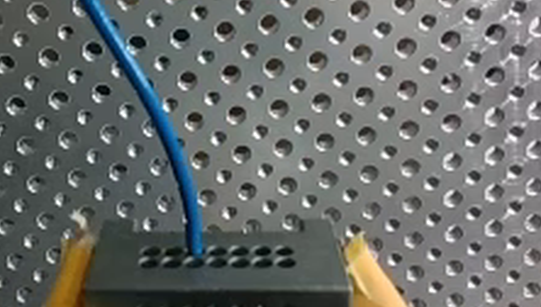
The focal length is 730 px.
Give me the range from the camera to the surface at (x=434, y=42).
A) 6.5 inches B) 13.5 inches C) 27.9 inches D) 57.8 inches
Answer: B)
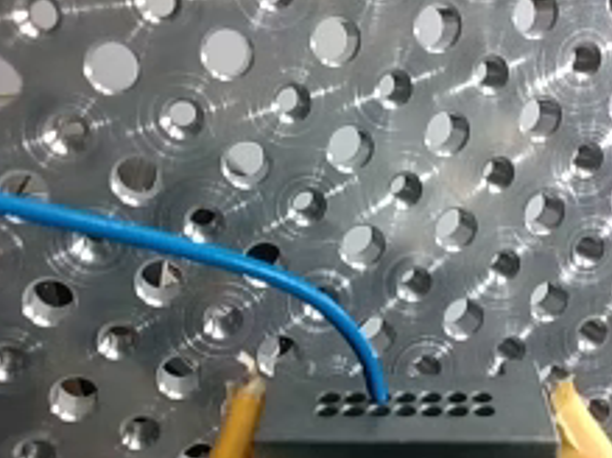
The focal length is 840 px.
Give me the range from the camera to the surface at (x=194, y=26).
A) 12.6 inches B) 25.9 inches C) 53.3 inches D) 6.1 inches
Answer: D)
